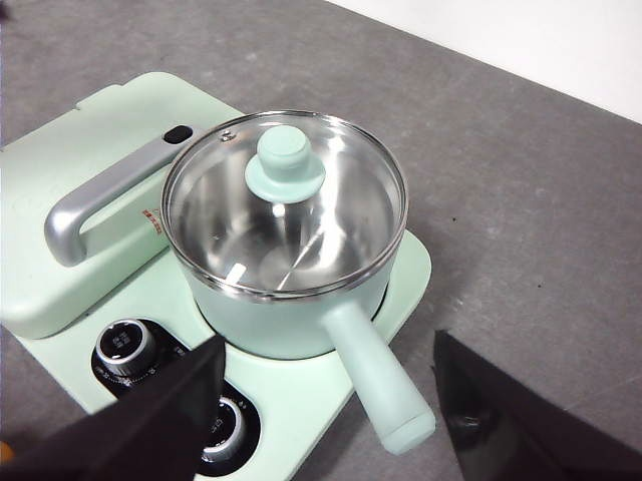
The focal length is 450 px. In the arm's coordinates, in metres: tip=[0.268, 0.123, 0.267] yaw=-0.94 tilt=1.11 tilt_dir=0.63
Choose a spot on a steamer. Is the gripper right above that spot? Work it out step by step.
Steamer: pixel (291, 325)
Spot straight below the gripper: below the picture
Gap right in the picture ~ -0.024 m
Gap up in the picture ~ 0.083 m
Picture right, in the arm's axes = (cos(yaw), sin(yaw)) = (cos(-0.94), sin(-0.94)) = (0.590, -0.808)
Picture up, in the arm's axes = (-sin(yaw), cos(yaw)) = (0.808, 0.590)
Move = gap right * picture right + gap up * picture up = -0.024 * (0.590, -0.808) + 0.083 * (0.808, 0.590) = (0.053, 0.068) m
Target = tip + move = (0.268, 0.123) + (0.053, 0.068) = (0.321, 0.191) m
Distance to move = sqrt(0.053**2 + 0.068**2) = 0.086 m
Lined up (within 0.02 m)? 0.086 >= 0.02, so no
